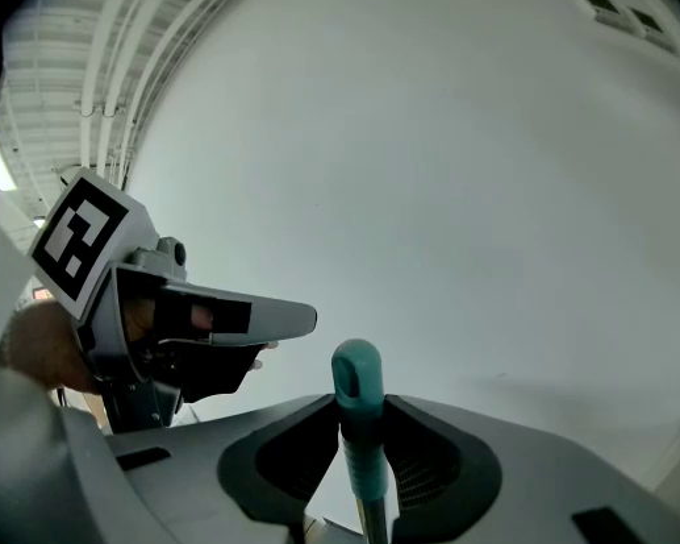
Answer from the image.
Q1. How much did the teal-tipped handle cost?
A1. The photo can't show what the handle cost.

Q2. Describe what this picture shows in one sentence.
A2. A gripper's two black-padded fingers hold a teal-tipped handle in front of a plain pale wall, while a hand holds another gripper with a black-and-white marker on the left.

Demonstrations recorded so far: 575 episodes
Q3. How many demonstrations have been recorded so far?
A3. 575 episodes

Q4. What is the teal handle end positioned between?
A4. The two black-padded gripper fingers.

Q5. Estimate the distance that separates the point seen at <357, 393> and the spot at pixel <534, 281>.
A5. About 216 mm apart.

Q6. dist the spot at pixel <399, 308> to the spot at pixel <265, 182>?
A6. That's roughly 310 mm.

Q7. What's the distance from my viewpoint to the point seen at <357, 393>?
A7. That's 86 mm.

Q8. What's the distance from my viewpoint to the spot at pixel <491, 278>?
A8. Approximately 179 mm.

